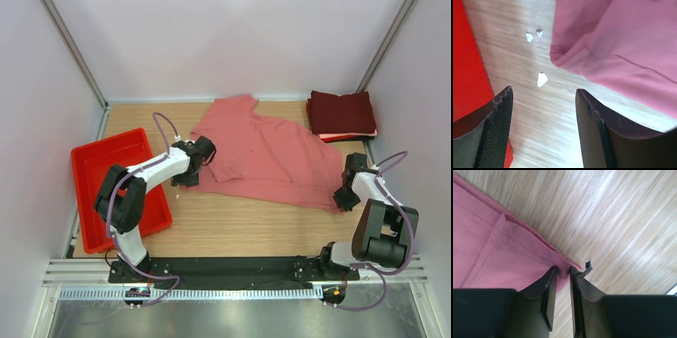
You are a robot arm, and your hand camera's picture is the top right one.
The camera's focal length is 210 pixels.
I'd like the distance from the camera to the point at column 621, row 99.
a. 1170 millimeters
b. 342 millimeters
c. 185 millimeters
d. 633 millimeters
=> c
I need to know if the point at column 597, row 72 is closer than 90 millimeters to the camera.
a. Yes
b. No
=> b
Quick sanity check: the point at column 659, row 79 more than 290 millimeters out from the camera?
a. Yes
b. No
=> b
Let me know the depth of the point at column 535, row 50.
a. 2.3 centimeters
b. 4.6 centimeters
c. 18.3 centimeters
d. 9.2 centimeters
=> c
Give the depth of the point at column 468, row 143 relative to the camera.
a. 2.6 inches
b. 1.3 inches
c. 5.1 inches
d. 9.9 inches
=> a
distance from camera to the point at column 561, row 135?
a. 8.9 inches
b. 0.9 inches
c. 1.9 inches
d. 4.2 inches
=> a
